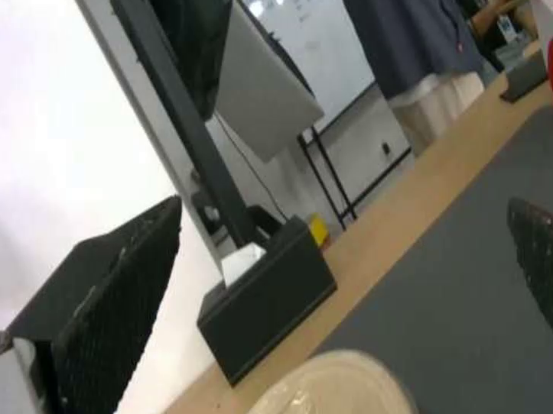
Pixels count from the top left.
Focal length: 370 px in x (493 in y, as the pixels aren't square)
Comparing the point at (1, 185) and the point at (389, 126), the smaller distance from the camera belongs to the point at (1, 185).
Of the bowl at (327, 401) and the point at (287, 88), the shallower in depth is the bowl at (327, 401).
The scene depth at the point at (258, 69) is 1.67 m.
The actual distance between the point at (283, 137) and the bowl at (327, 401) is close to 1.69 m.
The point at (21, 34) has a depth from the camera of 0.65 m.
